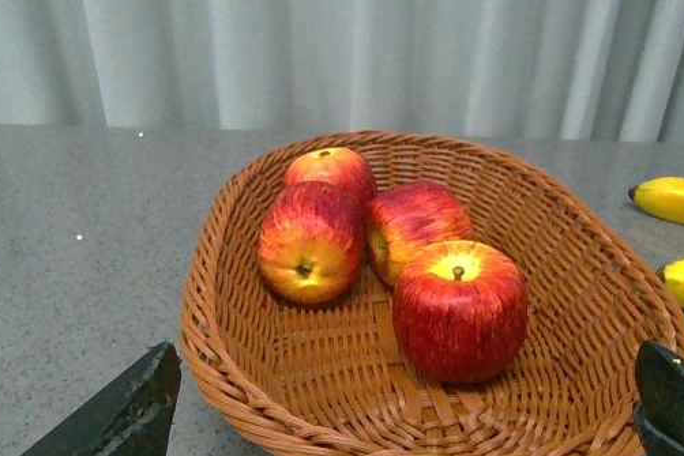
- distance from fingertips to the apples at (461,311): 15 centimeters
